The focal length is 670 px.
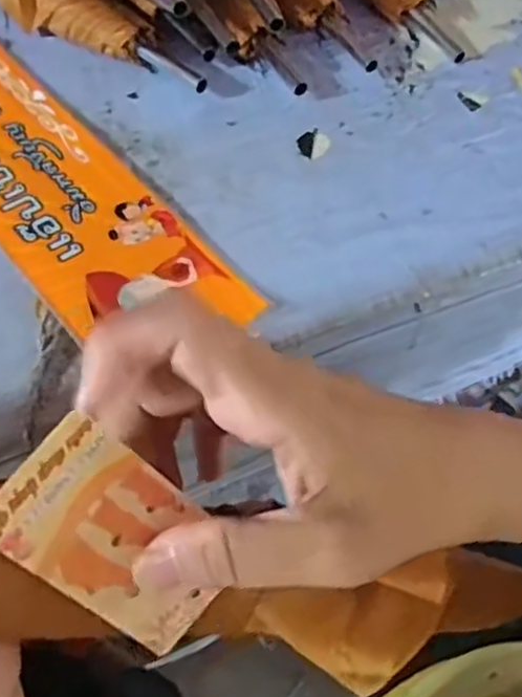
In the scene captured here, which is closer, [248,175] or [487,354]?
[248,175]

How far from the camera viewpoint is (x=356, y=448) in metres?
0.192

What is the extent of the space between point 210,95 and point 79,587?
0.295 metres

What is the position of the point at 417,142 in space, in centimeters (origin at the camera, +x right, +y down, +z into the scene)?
(9.2, -12.1, 37.3)

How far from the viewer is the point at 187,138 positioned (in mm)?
378

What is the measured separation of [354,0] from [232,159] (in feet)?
0.575

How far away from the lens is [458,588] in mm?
259

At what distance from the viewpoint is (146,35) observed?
1.319 ft

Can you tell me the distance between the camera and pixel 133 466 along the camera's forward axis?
20.4cm

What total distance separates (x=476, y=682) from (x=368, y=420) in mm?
206

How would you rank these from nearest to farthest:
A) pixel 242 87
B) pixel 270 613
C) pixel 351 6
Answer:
pixel 270 613, pixel 242 87, pixel 351 6

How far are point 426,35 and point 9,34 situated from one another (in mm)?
273

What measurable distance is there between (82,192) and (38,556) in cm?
21.4

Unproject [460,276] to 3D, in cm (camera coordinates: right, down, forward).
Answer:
(10.1, -3.6, 32.5)

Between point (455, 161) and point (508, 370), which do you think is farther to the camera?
point (508, 370)

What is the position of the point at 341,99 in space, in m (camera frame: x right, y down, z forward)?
(0.049, -0.154, 0.395)

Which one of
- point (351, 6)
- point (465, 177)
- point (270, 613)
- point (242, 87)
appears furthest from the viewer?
point (351, 6)

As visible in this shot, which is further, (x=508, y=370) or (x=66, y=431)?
(x=508, y=370)

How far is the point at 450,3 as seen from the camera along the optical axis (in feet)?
1.458

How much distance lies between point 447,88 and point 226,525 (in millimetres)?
321

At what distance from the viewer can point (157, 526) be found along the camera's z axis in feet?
0.692

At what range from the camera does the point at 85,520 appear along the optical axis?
20.1cm

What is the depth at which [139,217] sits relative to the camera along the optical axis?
0.343m
